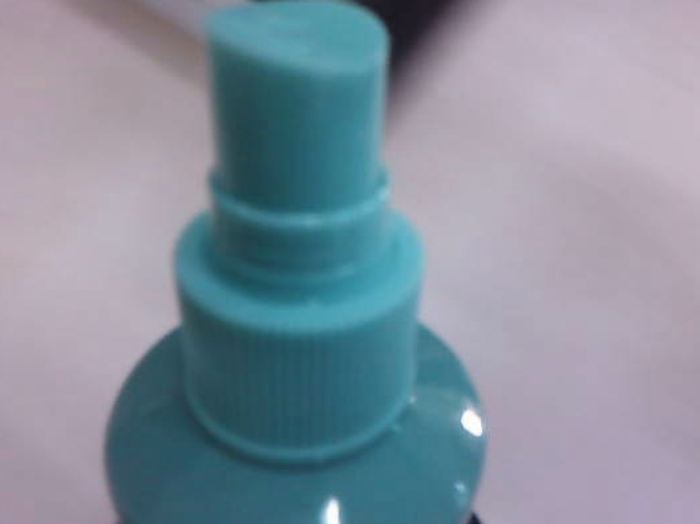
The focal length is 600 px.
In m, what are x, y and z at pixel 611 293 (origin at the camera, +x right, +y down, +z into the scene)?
(0.122, 0.015, 0.279)

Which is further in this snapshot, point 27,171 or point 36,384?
point 27,171

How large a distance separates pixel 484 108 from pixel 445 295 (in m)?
0.113

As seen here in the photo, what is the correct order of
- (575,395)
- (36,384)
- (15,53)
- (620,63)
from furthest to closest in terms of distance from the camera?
(620,63) → (15,53) → (575,395) → (36,384)

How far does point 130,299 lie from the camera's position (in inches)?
9.67

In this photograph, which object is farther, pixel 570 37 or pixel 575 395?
pixel 570 37

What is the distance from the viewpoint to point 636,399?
257 millimetres

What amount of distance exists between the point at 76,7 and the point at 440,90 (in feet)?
0.622

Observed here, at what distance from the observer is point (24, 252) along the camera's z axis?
248 mm

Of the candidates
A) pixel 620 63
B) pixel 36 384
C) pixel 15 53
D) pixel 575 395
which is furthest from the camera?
pixel 620 63

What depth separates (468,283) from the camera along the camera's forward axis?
27.1cm

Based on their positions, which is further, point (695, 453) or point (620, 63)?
point (620, 63)

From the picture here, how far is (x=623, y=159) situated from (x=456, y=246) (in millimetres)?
113

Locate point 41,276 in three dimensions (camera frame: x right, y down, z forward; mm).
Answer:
(-122, 6, 244)

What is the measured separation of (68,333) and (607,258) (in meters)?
0.239

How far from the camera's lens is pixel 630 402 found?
256 mm

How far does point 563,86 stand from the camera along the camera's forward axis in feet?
1.091

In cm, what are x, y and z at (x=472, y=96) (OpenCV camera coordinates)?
(6.5, -8.9, 32.0)

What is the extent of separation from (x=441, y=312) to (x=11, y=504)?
0.174m

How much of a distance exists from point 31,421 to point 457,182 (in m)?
0.206

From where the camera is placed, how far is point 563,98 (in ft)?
1.079

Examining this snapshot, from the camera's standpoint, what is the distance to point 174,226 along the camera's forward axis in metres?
0.262

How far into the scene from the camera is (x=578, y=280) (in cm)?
28.0
